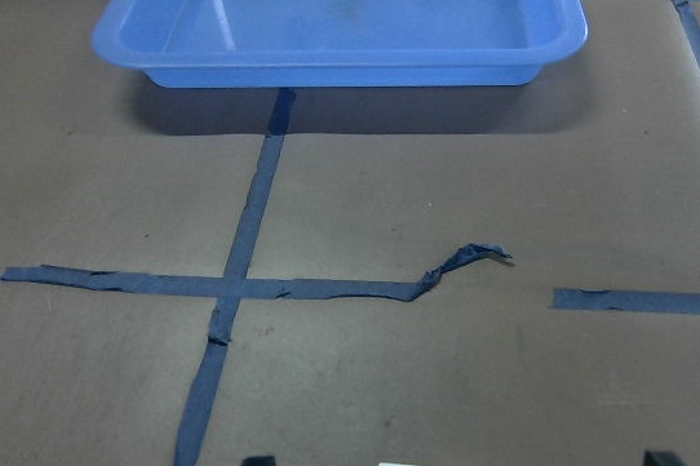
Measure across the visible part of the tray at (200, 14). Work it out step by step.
Actual size ≈ 26.1 cm
Edge pixels: (103, 14), (583, 14)
Size in pixels = 583 - 103 = 480 px
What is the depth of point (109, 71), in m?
0.35
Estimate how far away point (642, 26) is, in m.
0.38
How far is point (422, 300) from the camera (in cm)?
25.0
